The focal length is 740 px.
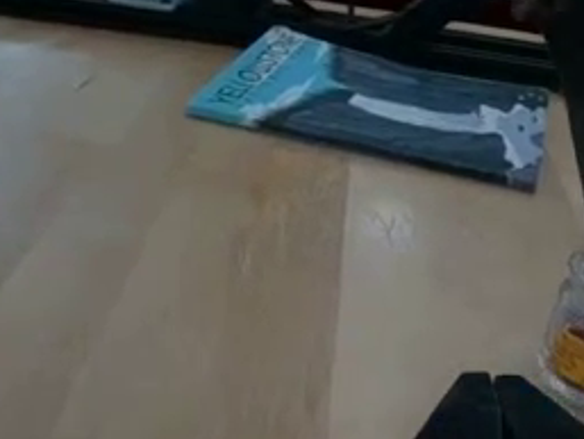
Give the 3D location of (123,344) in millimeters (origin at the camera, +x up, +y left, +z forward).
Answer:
(-45, 59, 277)

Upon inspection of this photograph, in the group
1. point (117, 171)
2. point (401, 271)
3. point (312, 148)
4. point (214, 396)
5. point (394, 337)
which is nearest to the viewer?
point (214, 396)

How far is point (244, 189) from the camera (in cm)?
38.7

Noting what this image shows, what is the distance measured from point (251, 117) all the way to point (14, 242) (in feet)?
0.55

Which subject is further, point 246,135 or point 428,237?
point 246,135

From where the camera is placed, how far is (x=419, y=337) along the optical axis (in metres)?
0.29

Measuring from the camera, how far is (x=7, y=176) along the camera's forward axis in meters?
0.39

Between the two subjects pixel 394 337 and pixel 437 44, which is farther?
pixel 437 44

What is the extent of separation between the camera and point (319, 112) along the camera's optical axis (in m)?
0.47

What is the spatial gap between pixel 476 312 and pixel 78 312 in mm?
156

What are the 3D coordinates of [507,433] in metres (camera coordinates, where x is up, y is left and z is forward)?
(-0.024, -0.024, 0.079)

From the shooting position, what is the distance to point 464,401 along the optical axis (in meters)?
0.09

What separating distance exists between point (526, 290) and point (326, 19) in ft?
1.15

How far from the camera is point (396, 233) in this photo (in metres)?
0.36

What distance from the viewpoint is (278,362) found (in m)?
0.27

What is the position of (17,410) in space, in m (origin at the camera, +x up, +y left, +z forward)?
(-0.061, 0.085, 0.247)

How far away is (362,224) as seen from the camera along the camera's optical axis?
36.4 cm

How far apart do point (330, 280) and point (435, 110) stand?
0.21 m

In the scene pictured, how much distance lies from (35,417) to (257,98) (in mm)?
278

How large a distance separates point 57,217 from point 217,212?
69 millimetres

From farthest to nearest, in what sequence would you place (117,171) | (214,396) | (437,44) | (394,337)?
(437,44) > (117,171) > (394,337) > (214,396)

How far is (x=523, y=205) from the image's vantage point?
394 millimetres
